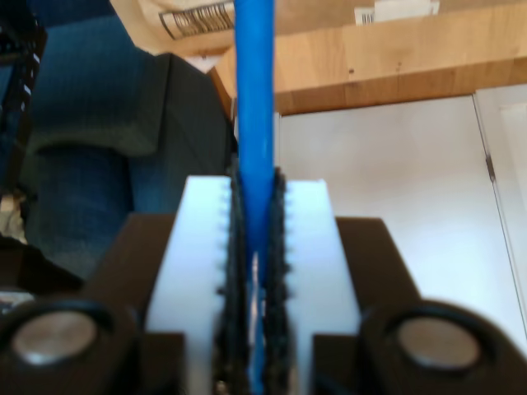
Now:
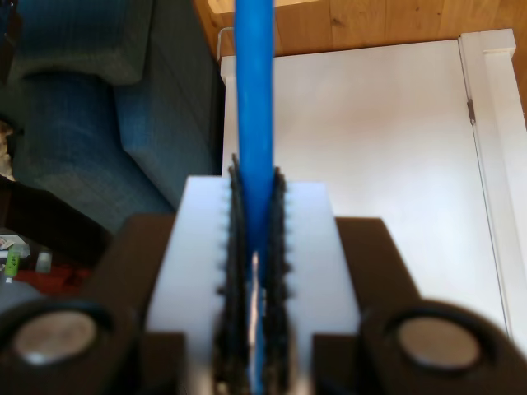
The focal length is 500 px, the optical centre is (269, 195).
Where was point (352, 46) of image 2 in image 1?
[366, 104]
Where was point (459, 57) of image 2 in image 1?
[475, 112]
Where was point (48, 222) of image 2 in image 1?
[60, 281]
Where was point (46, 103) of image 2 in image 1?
[59, 178]
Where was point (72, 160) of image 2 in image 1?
[83, 238]
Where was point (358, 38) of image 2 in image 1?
[371, 96]
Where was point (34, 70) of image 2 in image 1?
[48, 144]
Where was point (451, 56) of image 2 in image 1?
[466, 111]
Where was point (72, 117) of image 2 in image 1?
[85, 192]
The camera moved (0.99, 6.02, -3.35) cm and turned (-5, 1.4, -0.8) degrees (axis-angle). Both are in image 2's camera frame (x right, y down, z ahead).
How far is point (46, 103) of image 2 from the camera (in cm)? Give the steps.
In image 1: (59, 178)
Lens distortion: small
Without the rotation = (59, 178) rotated by (5, -1.4, 0.8) degrees = (43, 131)
Disparity in y = 131 - 103 = 28 px
Pixels from centre = 131 - 195 = -64 px
Depth = (focal length · move down - pixels from centre · move ahead) / disparity = (500 · 6.02 - (-64) · (-3.35)) / 28 = (3010 - 214.4) / 28 = 2795.6 / 28 = 99.8 cm
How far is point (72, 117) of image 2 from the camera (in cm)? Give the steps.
In image 1: (85, 192)
Lens distortion: small
Without the rotation = (85, 192) rotated by (5, -1.4, 0.8) degrees = (70, 145)
Disparity in y = 145 - 117 = 28 px
Pixels from centre = 145 - 195 = -50 px
Depth = (focal length · move down - pixels from centre · move ahead) / disparity = (500 · 6.02 - (-50) · (-3.35)) / 28 = (3010 - 167.5) / 28 = 2842.5 / 28 = 101.5 cm
